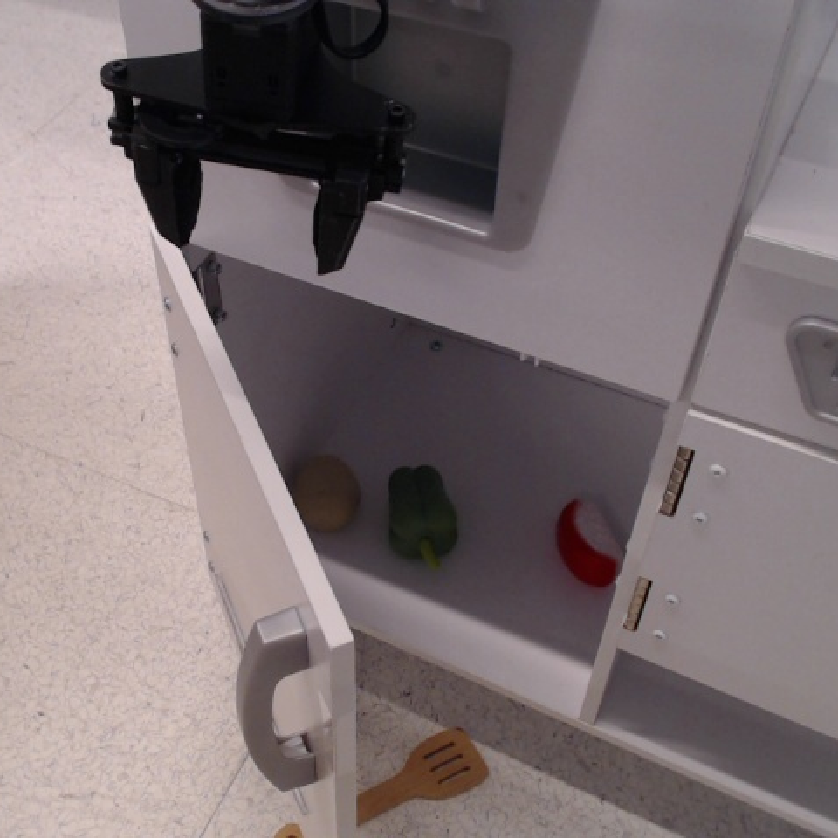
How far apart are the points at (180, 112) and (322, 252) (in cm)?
6.7
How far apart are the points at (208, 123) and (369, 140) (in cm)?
5.6
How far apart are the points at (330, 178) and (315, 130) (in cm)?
1.8
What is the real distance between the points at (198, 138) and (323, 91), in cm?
4.5
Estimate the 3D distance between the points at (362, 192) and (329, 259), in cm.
3.6
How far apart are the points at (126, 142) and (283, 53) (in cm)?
7.7
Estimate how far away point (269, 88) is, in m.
0.323
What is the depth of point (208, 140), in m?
0.354
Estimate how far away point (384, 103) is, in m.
0.339
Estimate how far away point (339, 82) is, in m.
0.344
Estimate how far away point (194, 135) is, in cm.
35.4
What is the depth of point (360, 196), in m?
0.347
